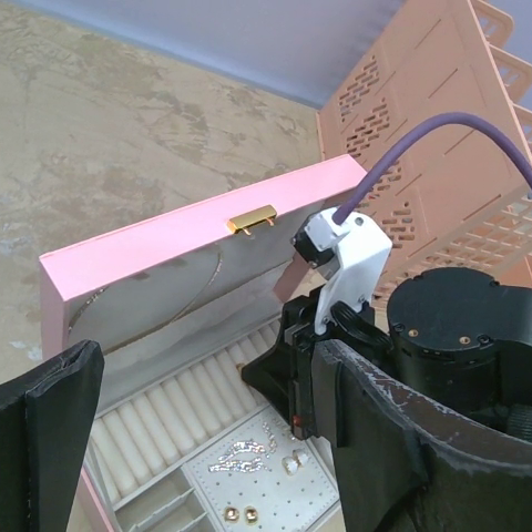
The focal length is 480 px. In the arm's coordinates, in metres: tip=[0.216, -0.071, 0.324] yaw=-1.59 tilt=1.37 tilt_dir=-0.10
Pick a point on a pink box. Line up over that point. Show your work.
Pink box: at (167, 288)
Going straight down, the gripper lands at: (83, 473)
Error right in the picture: about 0.017 m
Error up in the picture: about 0.092 m
Picture right, in the arm's axes = (cos(yaw), sin(yaw)) = (cos(-1.59), sin(-1.59)) = (-0.019, -1.000)
Picture up, in the arm's axes = (-sin(yaw), cos(yaw)) = (1.000, -0.019)
Move = error right * picture right + error up * picture up = 0.017 * (-0.019, -1.000) + 0.092 * (1.000, -0.019) = (0.092, -0.019) m
Target = tip + move = (0.216, -0.071) + (0.092, -0.019) = (0.308, -0.090) m
Distance to move = sqrt(0.092^2 + (-0.019)^2) = 0.094 m
Lined up before moving (within 0.02 m)? 0.094 >= 0.02, so no
